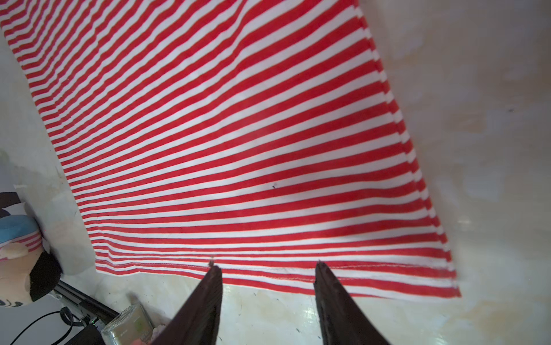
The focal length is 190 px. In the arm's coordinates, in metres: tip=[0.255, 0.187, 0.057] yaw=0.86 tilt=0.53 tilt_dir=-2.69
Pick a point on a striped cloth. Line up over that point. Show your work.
Striped cloth: pixel (221, 114)
Where the gripper would land: (297, 227)
Error right in the image ≈ -0.056 m
Error up in the image ≈ 0.069 m
Image right, in the arm's axes = (cos(yaw), sin(yaw)) = (cos(0.86), sin(0.86)) = (0.652, 0.758)
Image up, in the arm's axes = (-sin(yaw), cos(yaw)) = (-0.758, 0.652)
Move = error right · image right + error up · image up = -0.056 · (0.652, 0.758) + 0.069 · (-0.758, 0.652) = (-0.089, 0.003) m
New position = tip + move = (0.255, 0.187) + (-0.089, 0.003) = (0.166, 0.190) m
Length of the move = √((-0.089)² + 0.003²) = 0.089 m
Lined up to begin with (within 0.02 m)? 0.089 ≥ 0.02, so no
